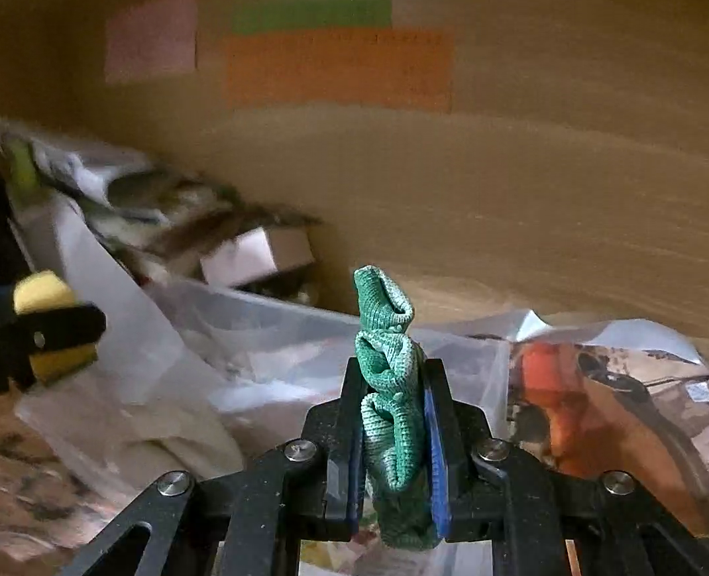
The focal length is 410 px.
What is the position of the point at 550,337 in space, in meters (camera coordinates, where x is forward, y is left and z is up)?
(0.329, -0.171, -0.045)

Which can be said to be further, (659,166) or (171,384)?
(171,384)

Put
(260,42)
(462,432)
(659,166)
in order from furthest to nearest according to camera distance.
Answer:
(260,42)
(659,166)
(462,432)

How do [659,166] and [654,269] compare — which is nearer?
[659,166]

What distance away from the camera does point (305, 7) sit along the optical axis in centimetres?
27.0

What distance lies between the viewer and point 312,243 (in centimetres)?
37.6

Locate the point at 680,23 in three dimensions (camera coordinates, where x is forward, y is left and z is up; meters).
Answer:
(0.171, -0.225, 0.186)

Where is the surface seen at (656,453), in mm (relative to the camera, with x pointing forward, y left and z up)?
(225, -221, -128)

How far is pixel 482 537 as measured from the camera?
63 millimetres

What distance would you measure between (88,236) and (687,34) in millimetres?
487

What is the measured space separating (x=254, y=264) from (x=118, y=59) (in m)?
0.30

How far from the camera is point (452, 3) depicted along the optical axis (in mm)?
234

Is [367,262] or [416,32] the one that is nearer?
[416,32]

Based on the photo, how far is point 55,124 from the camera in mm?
389

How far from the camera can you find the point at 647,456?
226 mm

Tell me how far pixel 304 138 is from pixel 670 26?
0.31 m

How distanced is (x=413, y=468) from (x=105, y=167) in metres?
0.31

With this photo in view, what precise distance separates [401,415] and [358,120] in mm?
268

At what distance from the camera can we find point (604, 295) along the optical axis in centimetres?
30.0

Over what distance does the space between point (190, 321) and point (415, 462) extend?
279mm

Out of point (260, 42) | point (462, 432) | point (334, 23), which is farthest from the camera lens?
point (260, 42)

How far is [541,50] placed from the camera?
229 millimetres

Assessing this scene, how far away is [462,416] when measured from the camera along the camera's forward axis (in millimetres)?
92
